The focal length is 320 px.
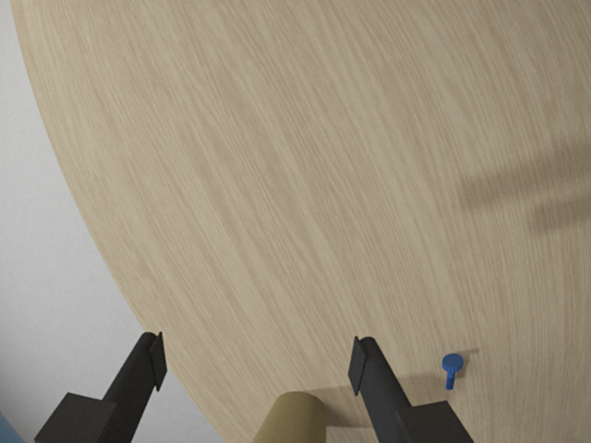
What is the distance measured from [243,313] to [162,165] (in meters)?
0.142

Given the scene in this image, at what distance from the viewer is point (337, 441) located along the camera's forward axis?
11.90 inches

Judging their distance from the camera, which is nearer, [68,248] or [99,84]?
[99,84]

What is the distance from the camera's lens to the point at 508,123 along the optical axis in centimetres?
19.1

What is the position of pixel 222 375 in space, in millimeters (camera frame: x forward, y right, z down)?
(299, -72, 157)

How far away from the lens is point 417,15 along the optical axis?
181mm

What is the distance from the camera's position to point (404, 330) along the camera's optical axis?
249 mm

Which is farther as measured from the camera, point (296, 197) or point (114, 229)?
point (114, 229)

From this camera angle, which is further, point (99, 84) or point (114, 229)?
point (114, 229)

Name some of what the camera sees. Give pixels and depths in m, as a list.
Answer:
- bolt (452, 366): 0.232 m
- cup (294, 420): 0.246 m

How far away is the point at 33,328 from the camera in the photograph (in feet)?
4.434

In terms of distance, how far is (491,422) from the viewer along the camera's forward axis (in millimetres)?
264

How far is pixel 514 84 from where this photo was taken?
0.596 feet

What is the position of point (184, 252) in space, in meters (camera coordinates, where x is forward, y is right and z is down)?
(0.264, -0.094, 0.027)

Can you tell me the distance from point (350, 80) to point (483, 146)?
0.341ft

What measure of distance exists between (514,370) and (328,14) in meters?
0.344

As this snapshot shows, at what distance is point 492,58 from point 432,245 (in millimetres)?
143

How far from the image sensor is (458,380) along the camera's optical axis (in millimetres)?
255
